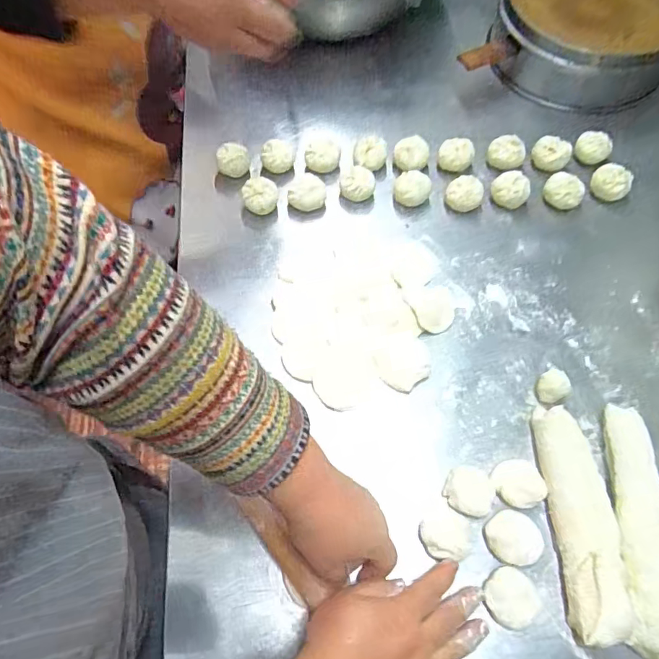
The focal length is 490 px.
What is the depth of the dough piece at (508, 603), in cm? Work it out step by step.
Endpoints: (511, 566), (511, 631)
True size ≈ 5.3 cm
Apparent size = 631 - 566 = 65 px
Distance from the camera = focal length * true size / apparent size = 490 * 5.3 / 65 = 40.0 cm
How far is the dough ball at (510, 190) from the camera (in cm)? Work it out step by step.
Endpoints: (510, 170), (510, 211)
True size ≈ 4.8 cm
Apparent size = 211 - 170 = 41 px
Distance from the camera = focal length * true size / apparent size = 490 * 4.8 / 41 = 57.4 cm
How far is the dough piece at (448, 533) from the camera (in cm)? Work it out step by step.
Endpoints: (418, 537), (471, 537)
True size ≈ 4.6 cm
Apparent size = 471 - 418 = 53 px
Distance from the camera = focal length * true size / apparent size = 490 * 4.6 / 53 = 42.5 cm
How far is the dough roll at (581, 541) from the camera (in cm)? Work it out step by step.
Endpoints: (559, 406), (608, 647)
True size ≈ 21.2 cm
Apparent size = sqrt((608 - 559)^2 + (647 - 406)^2) = 246 px
Distance from the camera = focal length * true size / apparent size = 490 * 21.2 / 246 = 42.2 cm
